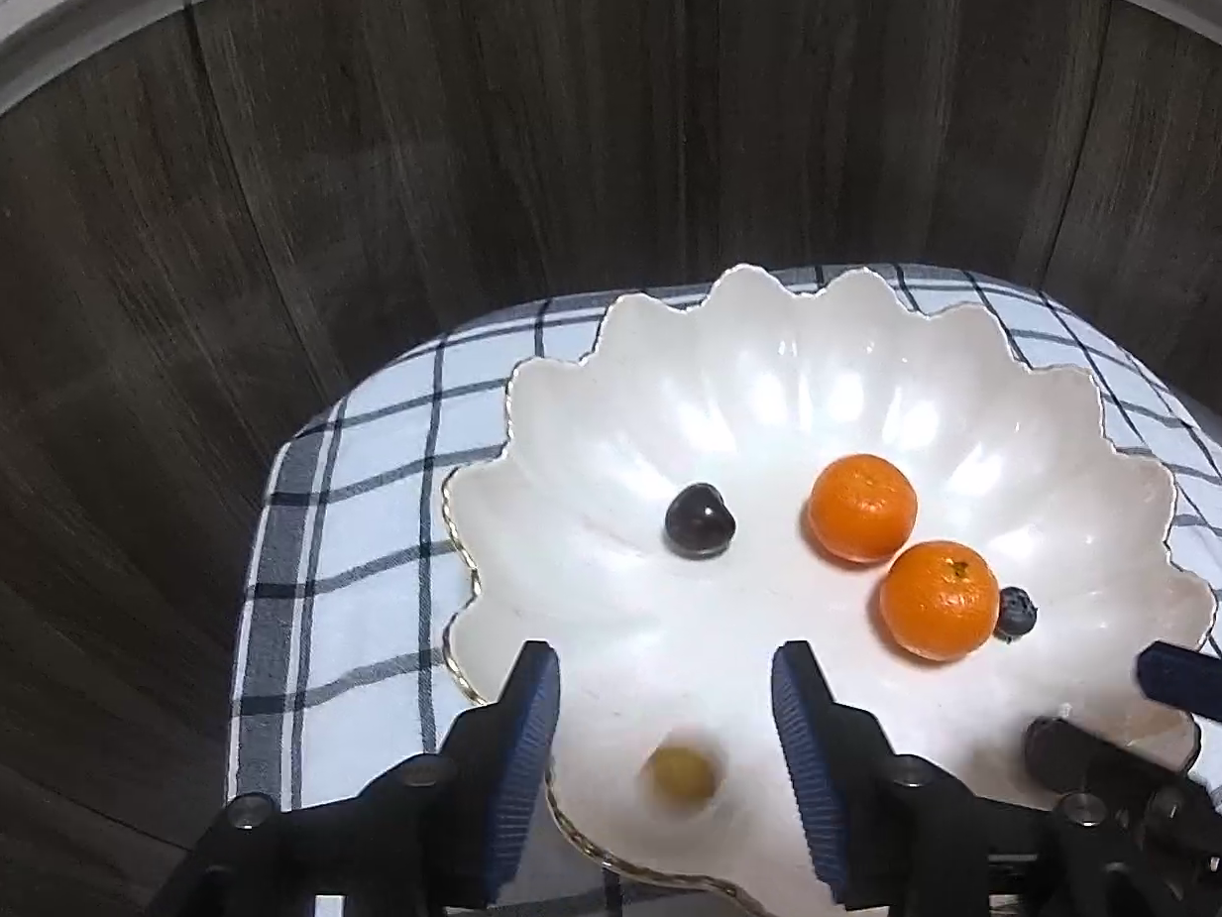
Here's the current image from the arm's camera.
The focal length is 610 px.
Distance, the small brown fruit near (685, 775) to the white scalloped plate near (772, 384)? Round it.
18cm

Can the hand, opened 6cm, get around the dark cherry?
yes

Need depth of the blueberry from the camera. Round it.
21cm

